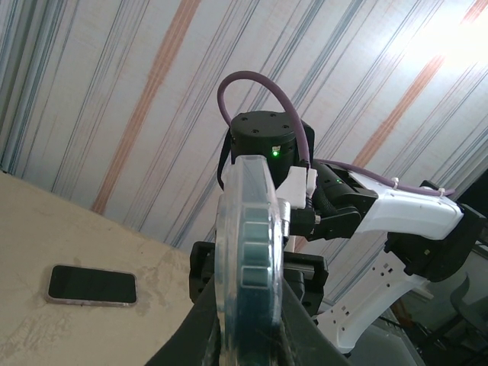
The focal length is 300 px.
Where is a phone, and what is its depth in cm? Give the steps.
Position in the image: (73, 285)
Opposite edges: (49, 283), (135, 289)
Size in pixels = sqrt((135 - 49)**2 + (289 - 283)**2) = 86 px
Real size ~ 14.5 cm
Depth = focal length * real size / size in pixels = 300 * 14.5 / 86 = 50.6 cm
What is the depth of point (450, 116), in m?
0.714
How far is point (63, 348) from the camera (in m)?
0.427
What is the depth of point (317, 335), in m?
0.062
